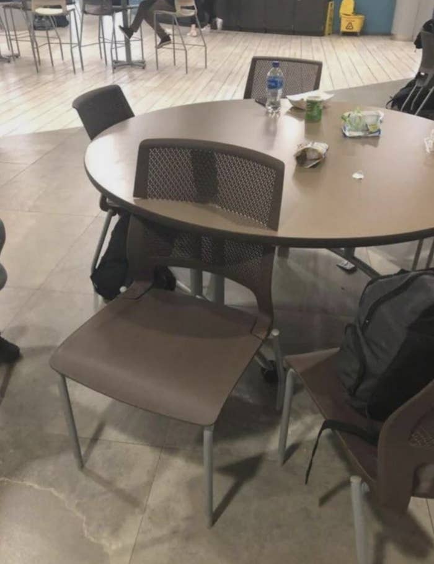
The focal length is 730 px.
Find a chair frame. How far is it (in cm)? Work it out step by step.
Pixel: (217, 269)
Endpoints: (208, 524), (226, 145)
Apparent size = √((226 - 208)² + (524 - 145)²) = 379 px
Physical size ≈ 98.2 cm
Depth = focal length · physical size / apparent size = 730 · 98.2 / 379 = 189.1 cm
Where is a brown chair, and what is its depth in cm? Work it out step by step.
Pixel: (181, 325)
Endpoints: (82, 465), (230, 145)
Apparent size = √((230 - 82)² + (465 - 145)²) = 353 px
Physical size ≈ 88.3 cm
Depth = focal length · physical size / apparent size = 730 · 88.3 / 353 = 182.6 cm
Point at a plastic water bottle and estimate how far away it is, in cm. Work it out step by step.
Pixel: (274, 88)
Endpoints: (272, 113), (276, 61)
Apparent size = √((276 - 272)² + (113 - 61)²) = 52 px
Physical size ≈ 18.3 cm
Depth = focal length · physical size / apparent size = 730 · 18.3 / 52 = 256.9 cm
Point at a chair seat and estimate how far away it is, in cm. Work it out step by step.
Pixel: (162, 354)
Endpoints: (56, 352), (253, 356)
Apparent size = √((253 - 56)² + (356 - 352)²) = 197 px
Physical size ≈ 49.0 cm
Depth = focal length · physical size / apparent size = 730 · 49.0 / 197 = 181.6 cm
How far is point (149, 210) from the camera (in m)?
1.811
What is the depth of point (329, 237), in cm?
171.7
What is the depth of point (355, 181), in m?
1.967
